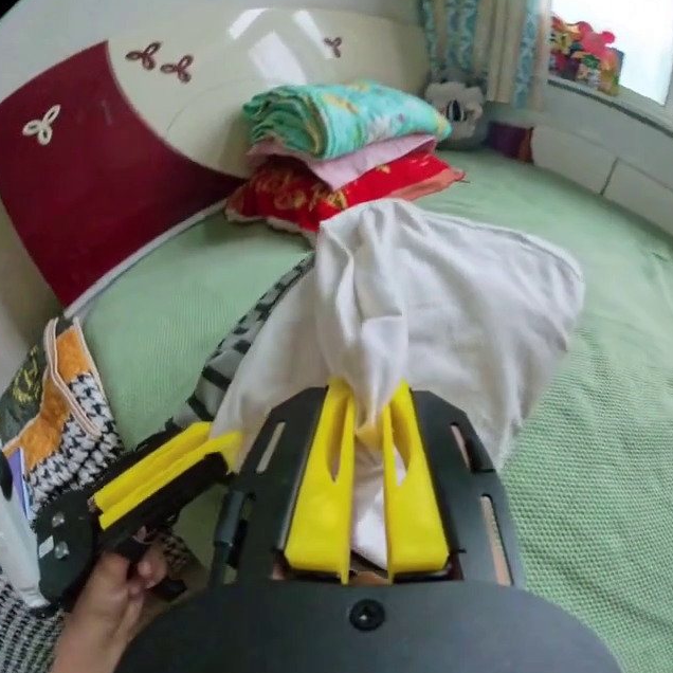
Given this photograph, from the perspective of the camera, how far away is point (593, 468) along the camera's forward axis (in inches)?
9.66

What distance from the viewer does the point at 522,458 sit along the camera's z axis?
273 millimetres

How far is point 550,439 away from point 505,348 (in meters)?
0.17

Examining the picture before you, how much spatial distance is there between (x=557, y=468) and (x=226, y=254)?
28.00 inches

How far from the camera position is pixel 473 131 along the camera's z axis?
39.63 inches

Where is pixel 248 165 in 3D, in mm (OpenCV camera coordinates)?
(-247, -464, 738)

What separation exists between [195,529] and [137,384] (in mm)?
256

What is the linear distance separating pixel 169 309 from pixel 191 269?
0.12 m

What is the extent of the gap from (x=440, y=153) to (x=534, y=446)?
1199 mm

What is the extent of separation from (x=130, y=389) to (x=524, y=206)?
40.81 inches

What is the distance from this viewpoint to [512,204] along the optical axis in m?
0.73

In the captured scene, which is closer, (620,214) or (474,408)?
(474,408)

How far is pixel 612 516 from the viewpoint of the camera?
19.9 centimetres

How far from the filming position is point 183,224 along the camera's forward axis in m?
0.69

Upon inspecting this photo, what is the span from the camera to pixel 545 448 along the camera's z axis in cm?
27.6

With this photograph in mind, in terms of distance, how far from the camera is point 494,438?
210 mm

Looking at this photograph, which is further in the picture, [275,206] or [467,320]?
[275,206]

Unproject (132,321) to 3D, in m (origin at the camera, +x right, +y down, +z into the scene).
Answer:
(-0.400, -0.044, 0.519)

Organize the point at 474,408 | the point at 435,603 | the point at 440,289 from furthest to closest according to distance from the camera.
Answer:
the point at 440,289 → the point at 474,408 → the point at 435,603

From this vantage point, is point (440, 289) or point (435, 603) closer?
point (435, 603)

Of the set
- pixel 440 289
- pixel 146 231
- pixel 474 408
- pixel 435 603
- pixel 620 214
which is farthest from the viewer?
pixel 620 214

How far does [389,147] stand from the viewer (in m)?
0.69

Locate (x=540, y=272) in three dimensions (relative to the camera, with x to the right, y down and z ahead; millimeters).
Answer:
(207, -75, 261)
